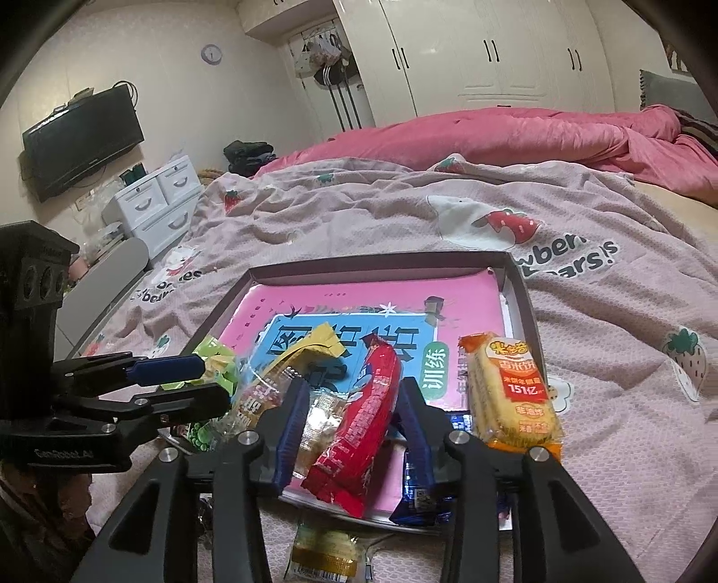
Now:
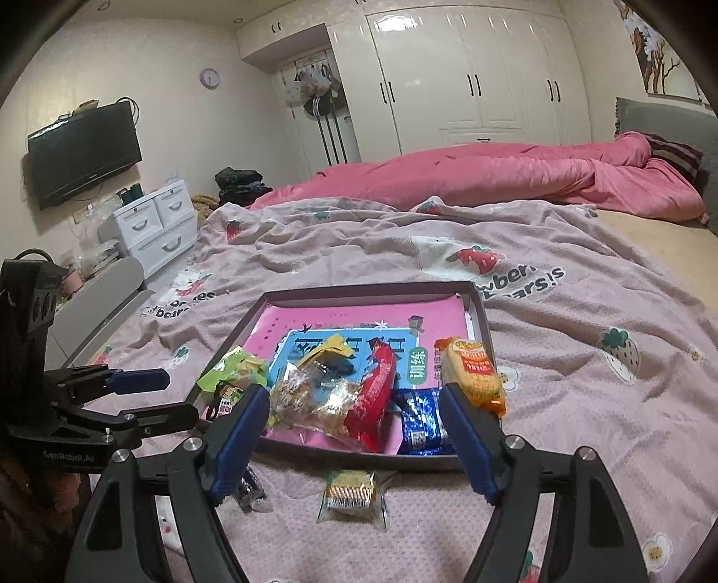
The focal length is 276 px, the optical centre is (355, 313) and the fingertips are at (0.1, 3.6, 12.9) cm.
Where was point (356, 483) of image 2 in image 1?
[330, 551]
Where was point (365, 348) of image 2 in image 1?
[362, 344]
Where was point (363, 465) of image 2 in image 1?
[343, 524]
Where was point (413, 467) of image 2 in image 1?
[412, 532]
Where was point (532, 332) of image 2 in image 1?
[588, 325]
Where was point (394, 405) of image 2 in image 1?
[396, 432]
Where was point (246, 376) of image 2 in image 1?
[212, 378]
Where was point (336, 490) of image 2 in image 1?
[304, 555]
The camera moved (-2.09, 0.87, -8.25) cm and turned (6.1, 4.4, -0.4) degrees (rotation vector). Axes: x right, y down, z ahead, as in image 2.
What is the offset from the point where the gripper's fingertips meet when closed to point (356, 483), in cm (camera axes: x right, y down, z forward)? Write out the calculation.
In image 1: (330, 551)
Lens distortion: too large to triangulate
Depth by eye ≈ 17.0 cm
Right of the camera ≈ 0.1 cm
Down from the camera ≈ 12.1 cm
Offset = (right, down, depth) − fingertips = (0.1, 12.1, 17.0) − (0.1, 3.6, 12.9) = (0.0, 8.5, 4.1) cm
Between the fingers? no
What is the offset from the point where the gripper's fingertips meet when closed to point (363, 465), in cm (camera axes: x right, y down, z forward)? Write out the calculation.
In image 1: (343, 524)
Lens distortion: too large to triangulate
Depth by eye ≈ 18.6 cm
Right of the camera ≈ 0.6 cm
Down from the camera ≈ 11.4 cm
Offset = (right, down, depth) − fingertips = (0.6, 11.4, 18.6) − (0.1, 3.6, 12.9) = (0.5, 7.8, 5.7) cm
Between the fingers? no
